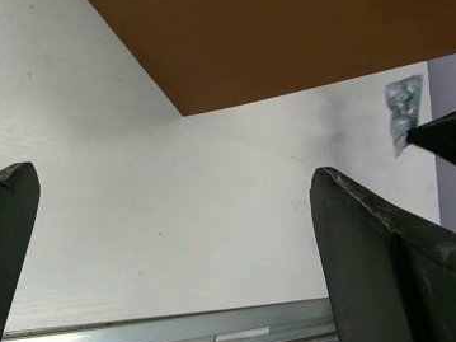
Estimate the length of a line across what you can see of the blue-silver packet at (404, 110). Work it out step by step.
Real size ≈ 7.8 cm
Opposite edges: (404, 79), (404, 148)
Apparent size = 148 - 79 = 69 px
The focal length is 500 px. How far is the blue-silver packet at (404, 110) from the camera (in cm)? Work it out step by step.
Distance = focal length × real size / apparent size = 500 × 7.8 / 69 = 56.5 cm
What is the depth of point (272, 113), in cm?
55.7
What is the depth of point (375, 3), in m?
0.295
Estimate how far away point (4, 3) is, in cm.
38.2
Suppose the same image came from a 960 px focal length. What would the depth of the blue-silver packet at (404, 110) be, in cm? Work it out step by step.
Distance = focal length × real size / apparent size = 960 × 7.8 / 69 = 108.5 cm
